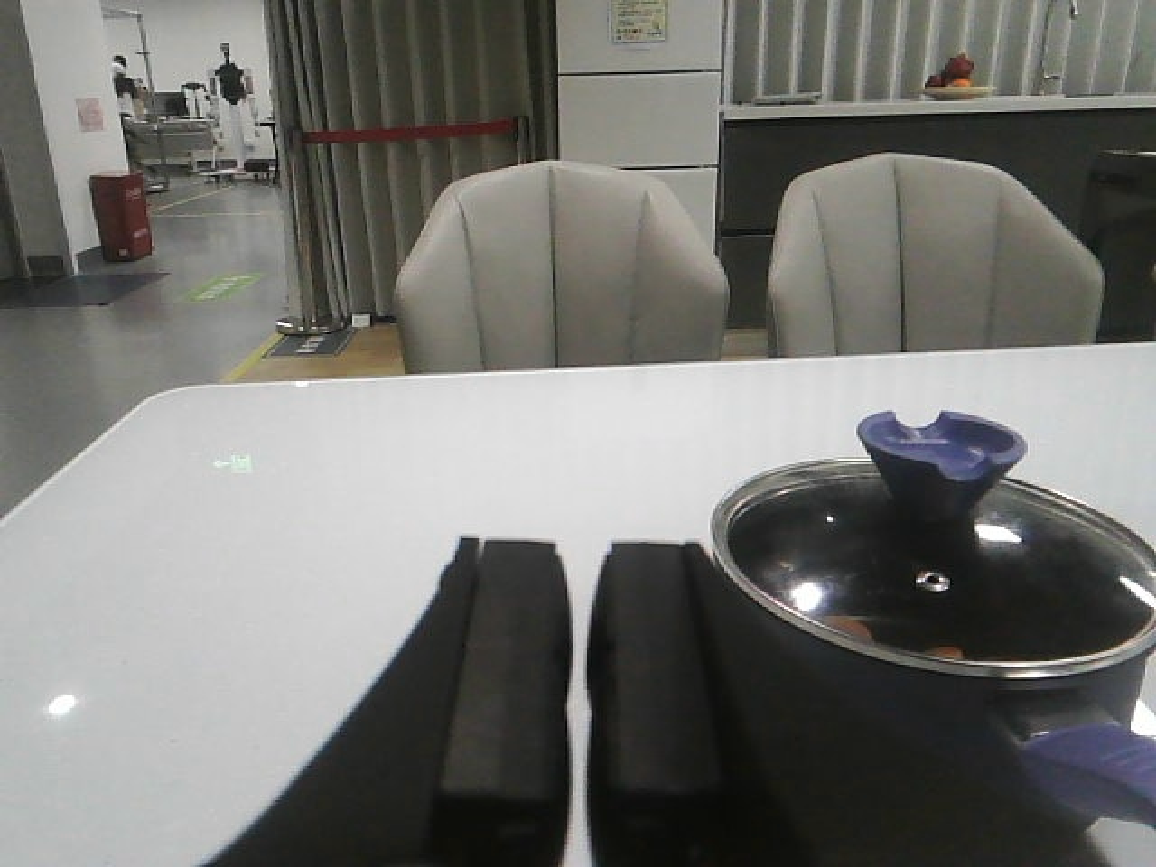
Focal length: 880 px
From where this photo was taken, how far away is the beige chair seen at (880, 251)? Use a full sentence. The camera sees the beige chair seen at (880, 251) at a depth of 1339 mm.
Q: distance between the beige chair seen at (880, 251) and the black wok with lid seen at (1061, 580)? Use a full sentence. The distance of the beige chair seen at (880, 251) from the black wok with lid seen at (1061, 580) is about 1082 mm.
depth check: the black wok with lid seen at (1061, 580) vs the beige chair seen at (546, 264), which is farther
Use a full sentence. Between the beige chair seen at (546, 264) and the black wok with lid seen at (1061, 580), the one that lies farther from the camera is the beige chair.
